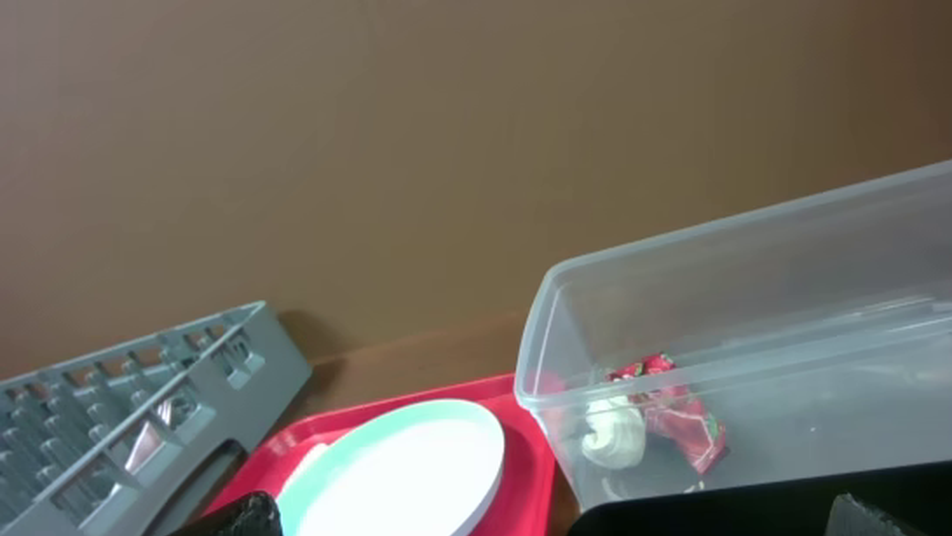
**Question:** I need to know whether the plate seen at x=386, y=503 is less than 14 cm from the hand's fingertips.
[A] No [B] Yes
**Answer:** [A] No

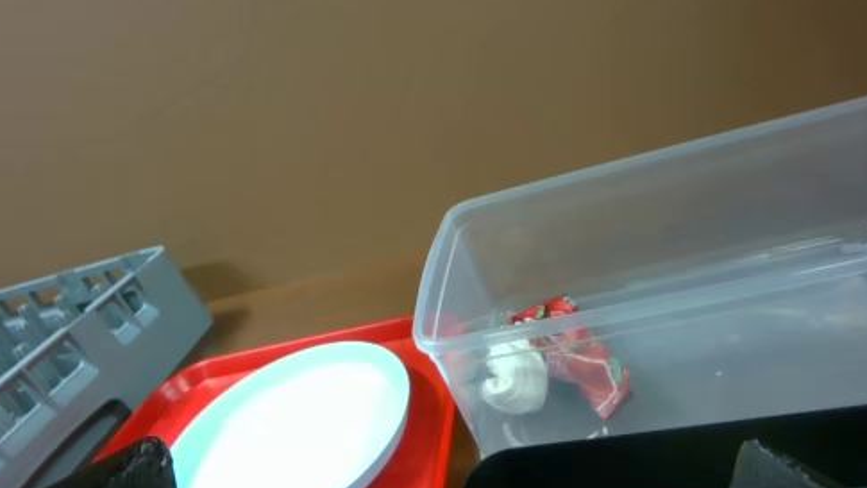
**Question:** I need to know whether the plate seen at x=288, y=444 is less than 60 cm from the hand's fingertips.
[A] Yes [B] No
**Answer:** [A] Yes

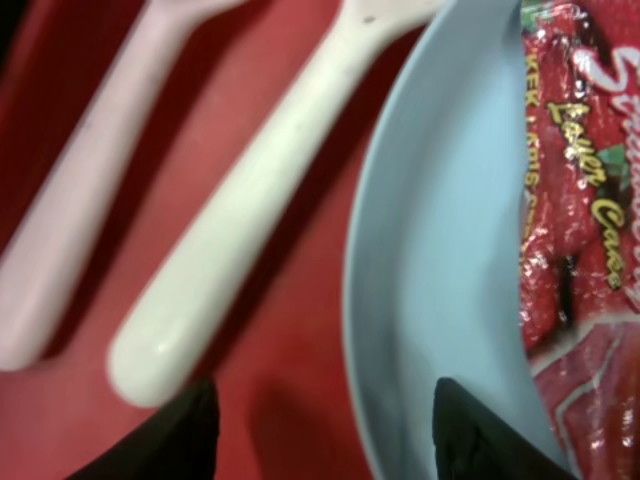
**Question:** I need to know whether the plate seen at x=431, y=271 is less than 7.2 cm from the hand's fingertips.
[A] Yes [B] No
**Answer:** [A] Yes

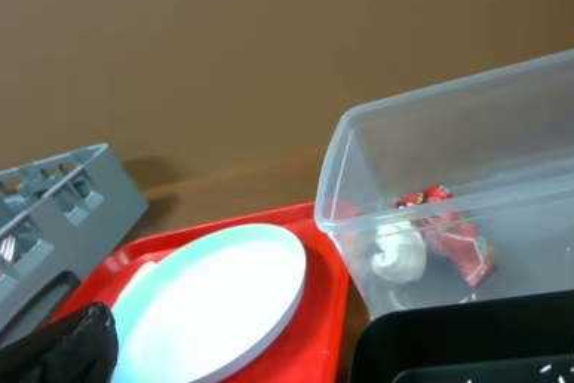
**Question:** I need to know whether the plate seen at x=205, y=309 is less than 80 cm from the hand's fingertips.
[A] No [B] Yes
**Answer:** [B] Yes

